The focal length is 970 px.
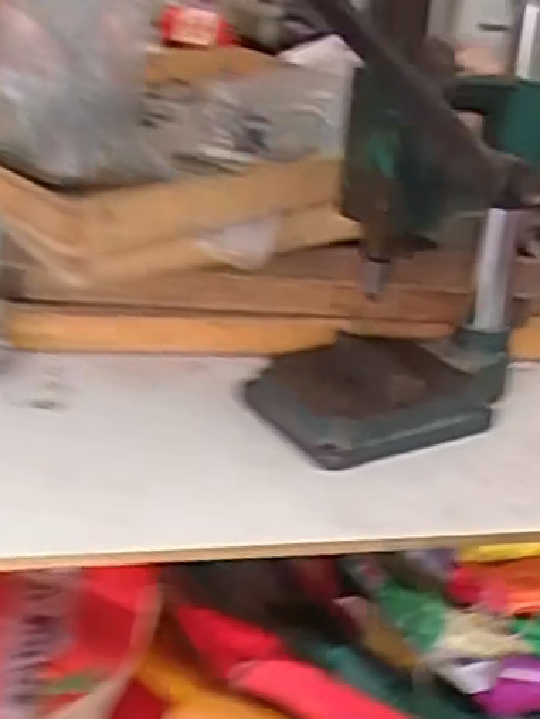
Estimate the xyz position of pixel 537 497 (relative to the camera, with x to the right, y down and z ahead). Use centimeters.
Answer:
(16.3, 8.4, 57.4)

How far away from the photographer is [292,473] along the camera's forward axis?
604 mm

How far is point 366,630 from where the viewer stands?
3.370ft

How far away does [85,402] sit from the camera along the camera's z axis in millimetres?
669

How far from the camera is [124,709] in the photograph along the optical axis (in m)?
0.88

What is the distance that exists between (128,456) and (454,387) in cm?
22.1

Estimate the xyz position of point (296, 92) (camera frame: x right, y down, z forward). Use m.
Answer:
(0.023, -0.208, 0.770)

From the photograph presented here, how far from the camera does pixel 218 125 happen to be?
29.93 inches

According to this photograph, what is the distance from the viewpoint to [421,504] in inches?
21.81

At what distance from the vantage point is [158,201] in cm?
58.3

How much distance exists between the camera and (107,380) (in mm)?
699

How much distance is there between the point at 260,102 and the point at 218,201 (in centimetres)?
17.8

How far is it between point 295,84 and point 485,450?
0.35 meters

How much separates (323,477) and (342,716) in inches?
16.24

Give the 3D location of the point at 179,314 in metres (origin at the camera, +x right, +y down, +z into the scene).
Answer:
(-0.066, -0.033, 0.736)

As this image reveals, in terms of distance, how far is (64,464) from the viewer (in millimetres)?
638

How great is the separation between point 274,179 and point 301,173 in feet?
0.07

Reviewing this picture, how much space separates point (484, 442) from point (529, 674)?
45.2 cm
